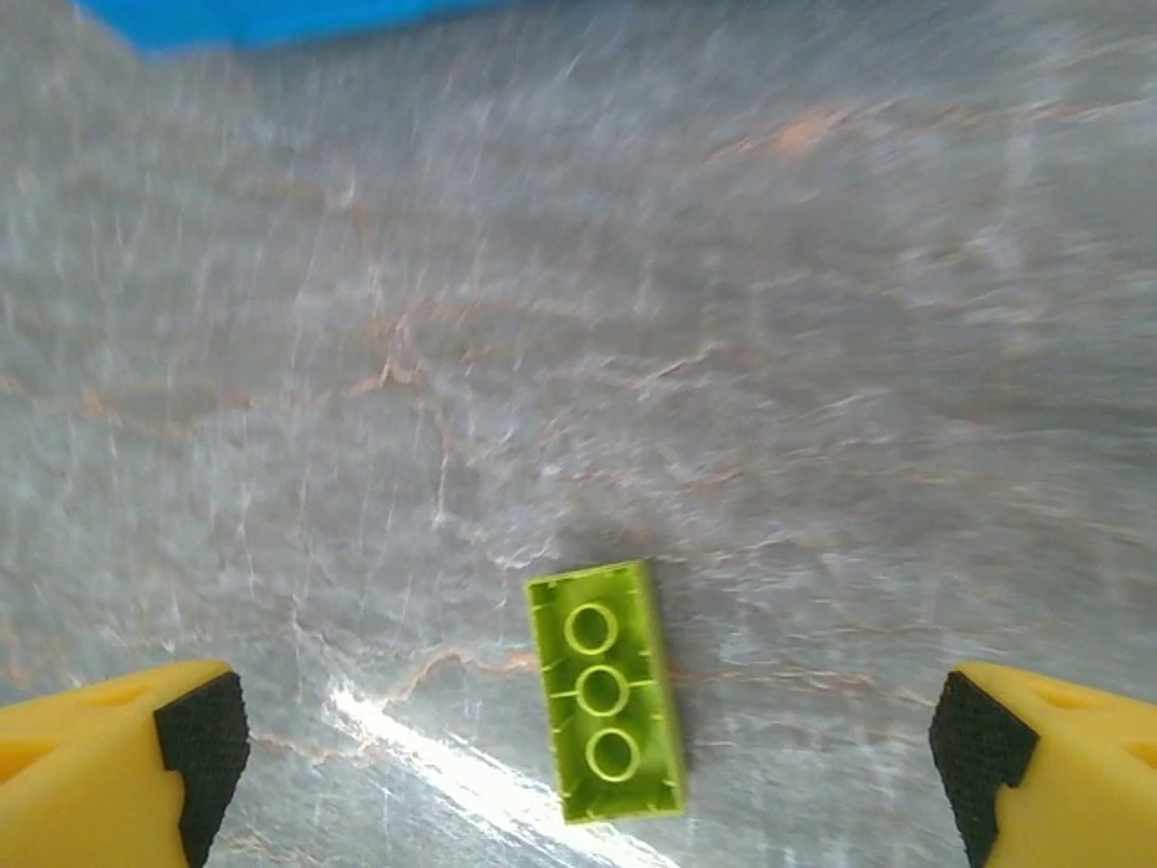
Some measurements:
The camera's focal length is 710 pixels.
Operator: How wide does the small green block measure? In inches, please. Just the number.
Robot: 1.3
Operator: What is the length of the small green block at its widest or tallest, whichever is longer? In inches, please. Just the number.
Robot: 2.5
